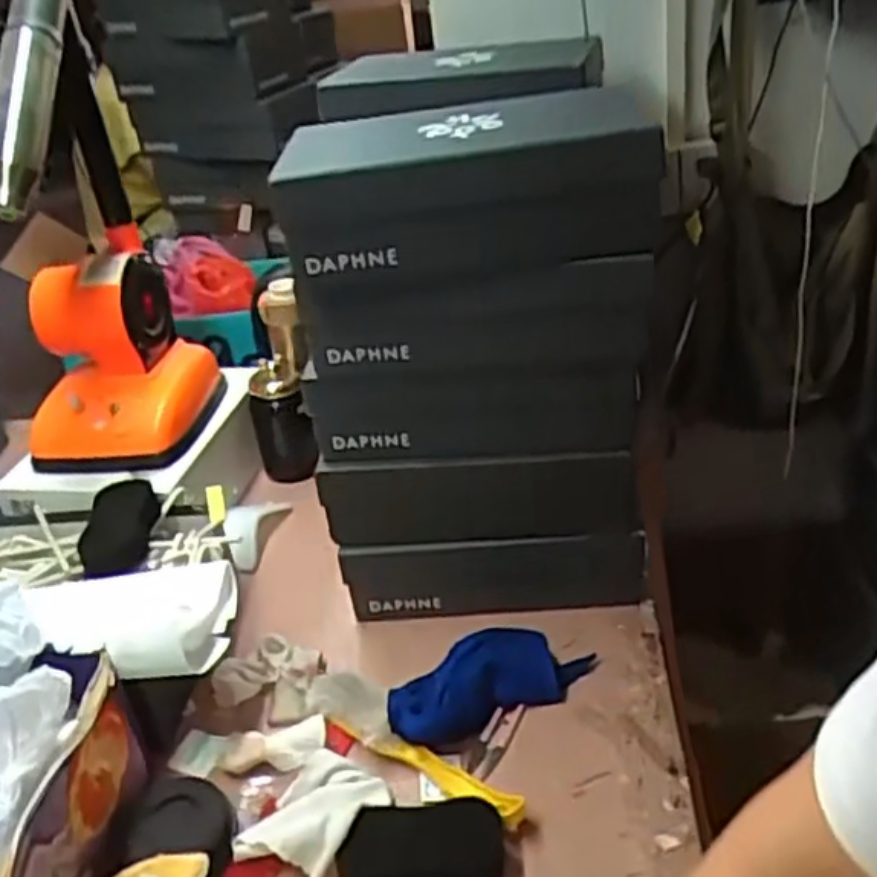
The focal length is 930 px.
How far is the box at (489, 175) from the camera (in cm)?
80.9
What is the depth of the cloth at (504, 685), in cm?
85.0
